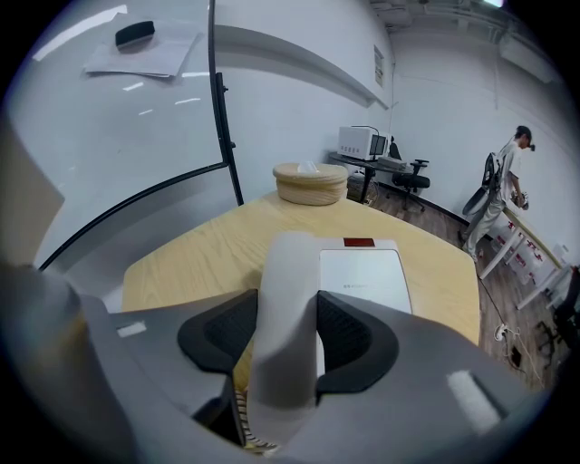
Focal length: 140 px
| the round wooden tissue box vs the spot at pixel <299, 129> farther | The spot at pixel <299, 129> |
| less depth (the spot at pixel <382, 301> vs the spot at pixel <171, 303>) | The spot at pixel <382, 301> |
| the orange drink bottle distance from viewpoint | Can't see any orange drink bottle |
